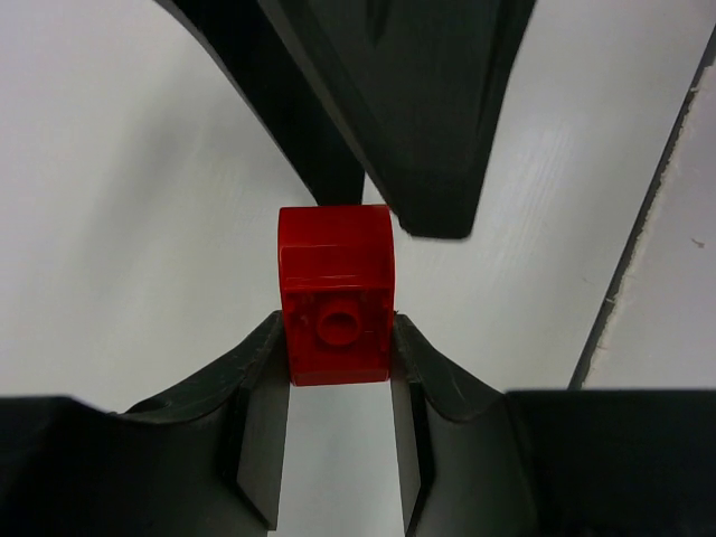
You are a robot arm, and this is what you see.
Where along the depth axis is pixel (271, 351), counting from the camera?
10.7 centimetres
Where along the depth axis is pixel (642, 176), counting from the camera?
31.5 centimetres
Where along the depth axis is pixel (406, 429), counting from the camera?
9.8 centimetres
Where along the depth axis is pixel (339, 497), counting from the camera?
30.7 centimetres
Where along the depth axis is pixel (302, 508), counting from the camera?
30.5 centimetres
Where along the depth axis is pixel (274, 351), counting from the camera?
11.0 centimetres
